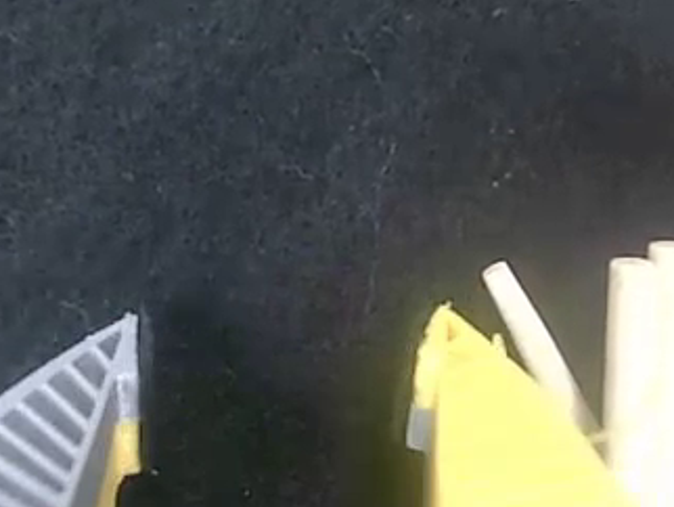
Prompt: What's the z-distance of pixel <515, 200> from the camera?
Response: 13.7 cm.

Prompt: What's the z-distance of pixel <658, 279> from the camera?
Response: 13.8 cm.

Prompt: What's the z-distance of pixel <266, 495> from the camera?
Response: 13.5 cm.

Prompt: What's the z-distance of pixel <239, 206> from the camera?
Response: 12.9 cm.

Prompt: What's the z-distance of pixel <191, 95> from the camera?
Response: 12.6 cm.

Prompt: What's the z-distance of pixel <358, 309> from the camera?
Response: 13.4 cm.

